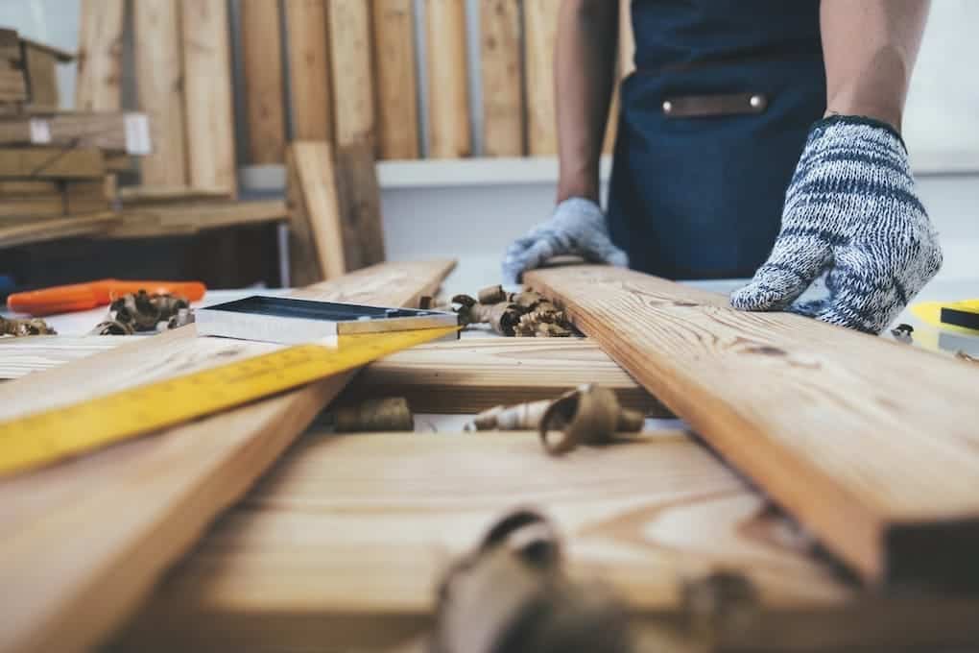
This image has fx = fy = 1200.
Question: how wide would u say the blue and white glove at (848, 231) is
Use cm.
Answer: 12.6 centimeters.

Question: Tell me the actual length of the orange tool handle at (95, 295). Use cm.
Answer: 20.6 centimeters.

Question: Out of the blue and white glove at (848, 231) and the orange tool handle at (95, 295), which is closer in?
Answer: The blue and white glove.

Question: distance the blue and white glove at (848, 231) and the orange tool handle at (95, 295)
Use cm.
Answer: 78.4 centimeters.

